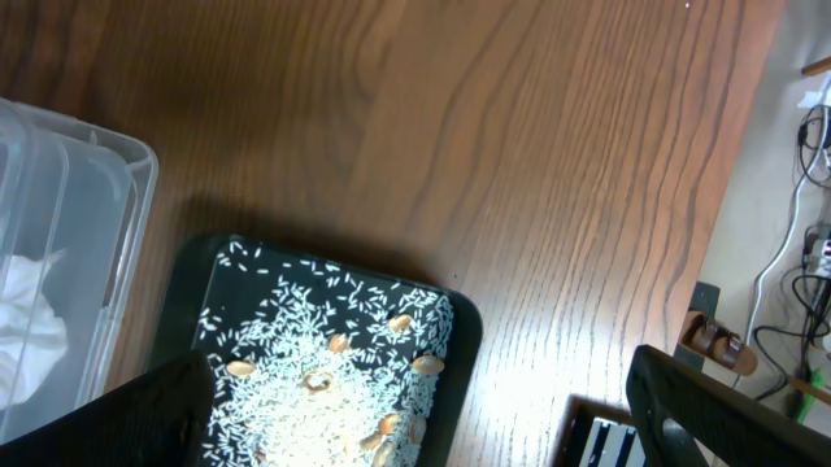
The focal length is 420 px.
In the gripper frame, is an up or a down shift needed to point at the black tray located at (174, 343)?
down
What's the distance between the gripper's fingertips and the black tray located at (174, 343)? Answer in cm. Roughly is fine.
roughly 24 centimeters
